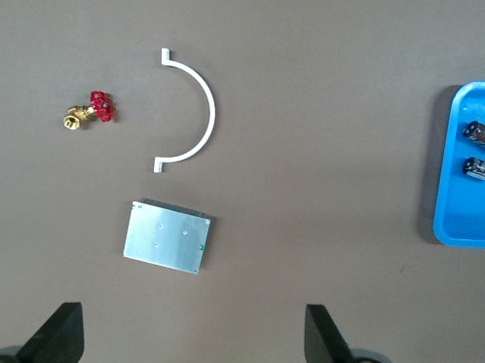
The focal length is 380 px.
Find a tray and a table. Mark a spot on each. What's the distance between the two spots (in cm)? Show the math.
Tray: at (477, 212), depth ≈ 62.9 cm
Table: at (195, 353), depth ≈ 69.9 cm
Difference in the image plane ≈ 54.9 cm
Depth difference = 69.9 − 62.9 = 7.0 cm
Total distance = √(difference in the image plane² + depth difference²) = √(54.9² + 7.0²) = 55.3 cm
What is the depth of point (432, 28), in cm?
58.6
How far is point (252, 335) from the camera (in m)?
0.687
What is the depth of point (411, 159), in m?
0.622
